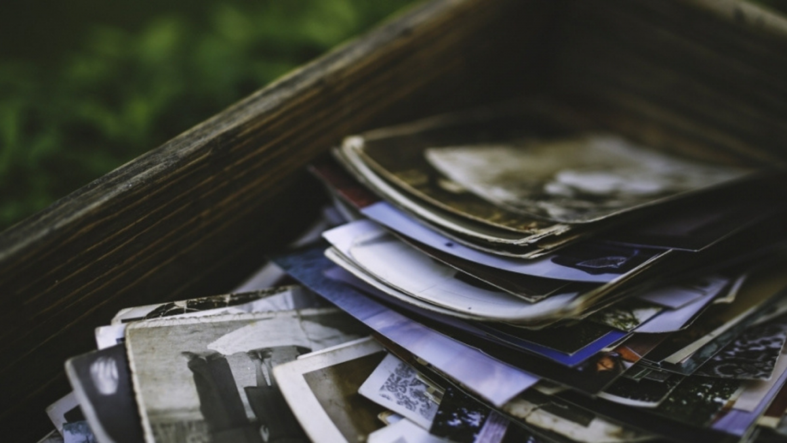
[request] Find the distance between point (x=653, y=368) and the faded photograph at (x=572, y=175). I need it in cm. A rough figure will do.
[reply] 9
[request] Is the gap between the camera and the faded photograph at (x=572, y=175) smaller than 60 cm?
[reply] yep
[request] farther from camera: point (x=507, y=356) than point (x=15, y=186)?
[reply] nope
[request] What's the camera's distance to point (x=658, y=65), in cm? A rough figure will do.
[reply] 27
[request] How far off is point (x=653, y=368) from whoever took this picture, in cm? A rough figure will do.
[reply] 18
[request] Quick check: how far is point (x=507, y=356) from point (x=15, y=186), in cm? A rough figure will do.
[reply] 16
